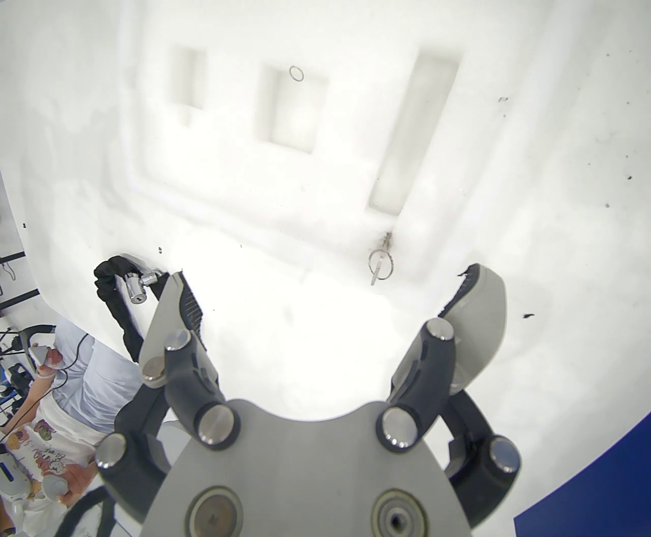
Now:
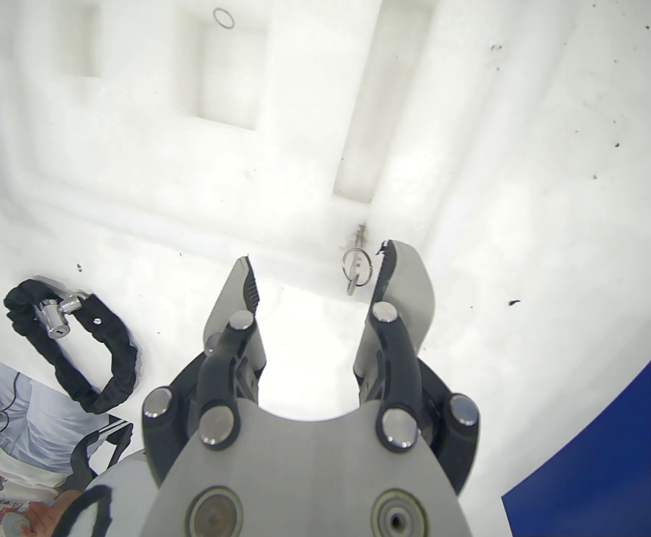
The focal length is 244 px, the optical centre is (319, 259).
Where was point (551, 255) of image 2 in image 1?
[564, 274]
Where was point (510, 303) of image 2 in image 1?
[525, 316]
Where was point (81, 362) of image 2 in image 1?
[145, 329]
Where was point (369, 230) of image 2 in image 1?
[394, 237]
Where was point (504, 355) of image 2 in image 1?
[518, 367]
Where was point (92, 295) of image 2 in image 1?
[167, 273]
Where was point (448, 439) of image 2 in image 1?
on the gripper
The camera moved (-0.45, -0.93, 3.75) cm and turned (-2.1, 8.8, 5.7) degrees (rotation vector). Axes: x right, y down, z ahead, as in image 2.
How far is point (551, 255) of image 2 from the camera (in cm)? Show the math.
Match in image 1: (564, 274)
Lens distortion: too large to triangulate
Depth ≈ 15.6 cm
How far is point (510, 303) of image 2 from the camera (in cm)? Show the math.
Match in image 1: (525, 316)
Lens distortion: too large to triangulate
Depth ≈ 17.6 cm
